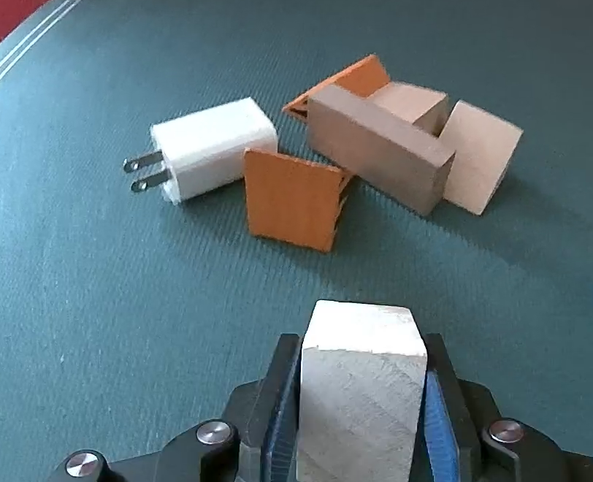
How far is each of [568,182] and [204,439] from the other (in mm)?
183

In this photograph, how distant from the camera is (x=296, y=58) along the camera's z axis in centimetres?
24.0

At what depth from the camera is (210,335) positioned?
139 mm

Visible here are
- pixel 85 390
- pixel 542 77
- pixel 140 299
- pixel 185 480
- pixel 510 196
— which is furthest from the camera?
pixel 542 77

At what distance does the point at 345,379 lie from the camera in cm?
10.3

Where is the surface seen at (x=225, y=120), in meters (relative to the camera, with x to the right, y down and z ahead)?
(-0.028, -0.046, 0.168)

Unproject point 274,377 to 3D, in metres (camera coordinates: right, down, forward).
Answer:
(-0.006, 0.032, 0.103)

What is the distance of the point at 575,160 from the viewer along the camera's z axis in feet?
0.616

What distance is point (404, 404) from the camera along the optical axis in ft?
0.333

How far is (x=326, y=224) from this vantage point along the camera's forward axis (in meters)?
0.147

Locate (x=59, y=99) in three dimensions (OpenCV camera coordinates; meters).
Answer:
(-0.140, -0.079, 0.228)

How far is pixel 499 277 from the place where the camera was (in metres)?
0.148

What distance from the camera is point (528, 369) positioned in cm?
12.6

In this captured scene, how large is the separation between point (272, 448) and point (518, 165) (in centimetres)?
16.4

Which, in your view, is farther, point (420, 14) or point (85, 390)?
point (420, 14)

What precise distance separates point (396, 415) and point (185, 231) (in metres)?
0.102

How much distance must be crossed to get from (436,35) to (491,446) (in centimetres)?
26.0

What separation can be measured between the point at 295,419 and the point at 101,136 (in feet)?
0.546

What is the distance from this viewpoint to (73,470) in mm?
73

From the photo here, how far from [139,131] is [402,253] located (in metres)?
0.136

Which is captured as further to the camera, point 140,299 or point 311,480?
point 140,299

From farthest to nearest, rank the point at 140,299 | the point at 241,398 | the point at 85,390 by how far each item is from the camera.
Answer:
the point at 140,299, the point at 85,390, the point at 241,398

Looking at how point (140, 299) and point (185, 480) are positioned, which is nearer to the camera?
point (185, 480)
